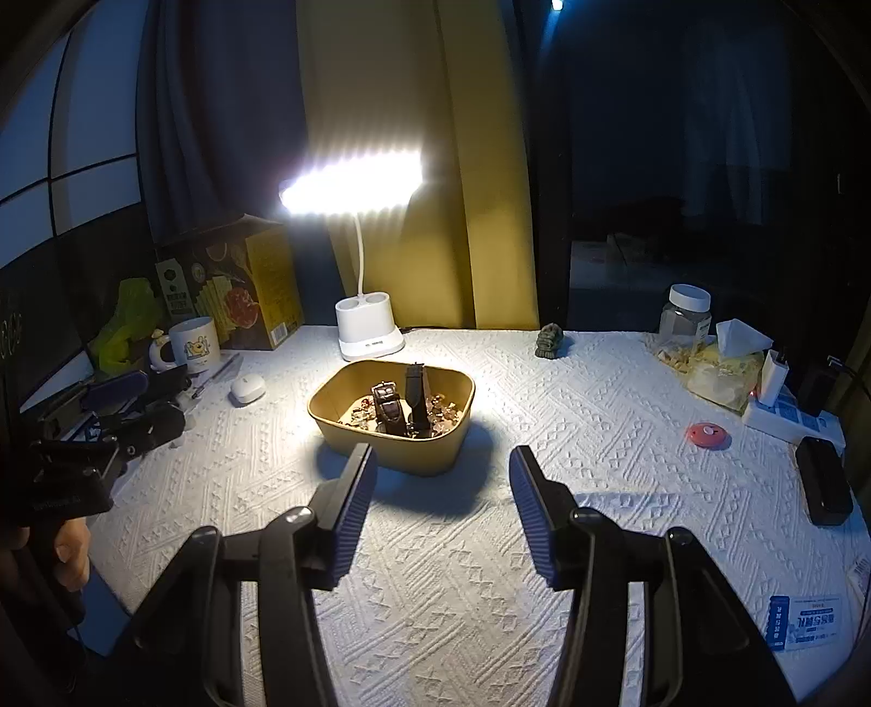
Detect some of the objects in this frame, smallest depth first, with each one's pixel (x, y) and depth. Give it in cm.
- red oval object: [704, 435]; 27.6 cm
- yellow plastic basin: [434, 456]; 28.8 cm
- small dark figurine: [390, 416]; 29.8 cm
- white desk lamp: [376, 182]; 31.9 cm
- small dark figurine: [417, 395]; 32.1 cm
- clear plastic jar: [686, 318]; 36.5 cm
- white computer mouse: [247, 388]; 42.2 cm
- small dark figurine: [548, 341]; 45.1 cm
- white mug: [194, 342]; 47.0 cm

